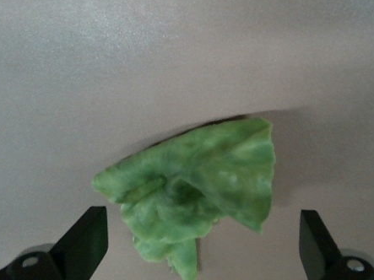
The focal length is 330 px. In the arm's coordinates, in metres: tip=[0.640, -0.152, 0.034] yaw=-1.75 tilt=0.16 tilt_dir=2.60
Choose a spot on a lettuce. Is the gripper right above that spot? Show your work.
Lettuce: pixel (192, 192)
Where the gripper would land: (209, 199)
Error right in the picture ≈ -0.009 m
Error up in the picture ≈ 0.005 m
Picture right, in the arm's axes = (cos(yaw), sin(yaw)) = (cos(-1.75), sin(-1.75)) = (-0.178, -0.984)
Picture up, in the arm's axes = (-sin(yaw), cos(yaw)) = (0.984, -0.178)
Move = error right × picture right + error up × picture up = -0.009 × (-0.178, -0.984) + 0.005 × (0.984, -0.178) = (0.007, 0.008) m
Target = tip + move = (0.640, -0.152) + (0.007, 0.008) = (0.647, -0.144) m
Distance to move = √(0.007² + 0.008²) = 0.011 m
Lined up (within 0.02 m)? 0.011 < 0.02, so yes
